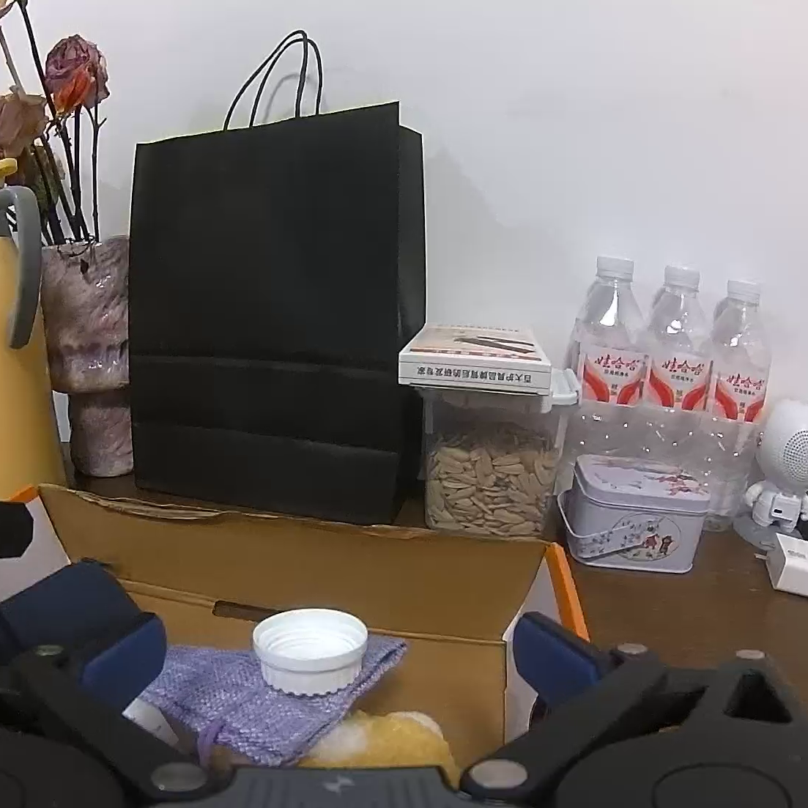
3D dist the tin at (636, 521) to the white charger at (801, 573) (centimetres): 15.6
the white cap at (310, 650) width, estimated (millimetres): 39
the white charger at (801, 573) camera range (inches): 12.1
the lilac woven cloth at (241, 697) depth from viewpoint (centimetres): 17.5
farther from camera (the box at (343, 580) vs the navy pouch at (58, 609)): box
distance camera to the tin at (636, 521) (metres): 0.355
